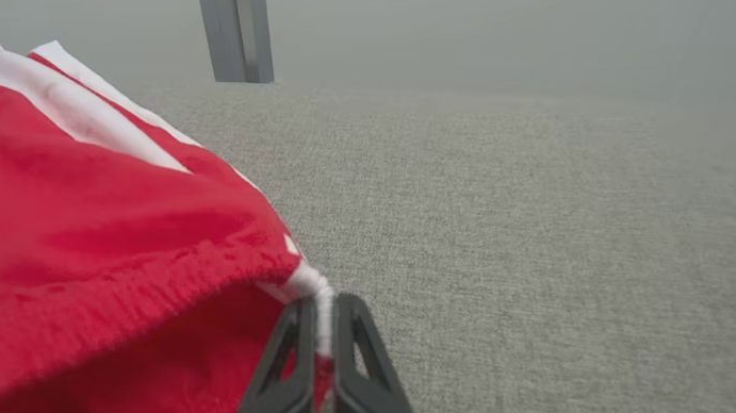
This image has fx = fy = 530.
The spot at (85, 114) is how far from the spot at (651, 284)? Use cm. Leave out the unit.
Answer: 21.8
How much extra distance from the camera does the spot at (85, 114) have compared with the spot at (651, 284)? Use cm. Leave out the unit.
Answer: 4.6
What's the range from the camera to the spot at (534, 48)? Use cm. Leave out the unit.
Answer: 56.0
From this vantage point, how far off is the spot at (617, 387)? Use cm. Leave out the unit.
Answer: 13.3
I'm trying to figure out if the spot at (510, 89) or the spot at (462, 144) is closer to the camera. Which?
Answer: spot at (462, 144)
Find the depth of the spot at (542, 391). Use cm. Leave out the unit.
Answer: 13.1
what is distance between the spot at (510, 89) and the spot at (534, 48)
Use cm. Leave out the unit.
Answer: 4.7
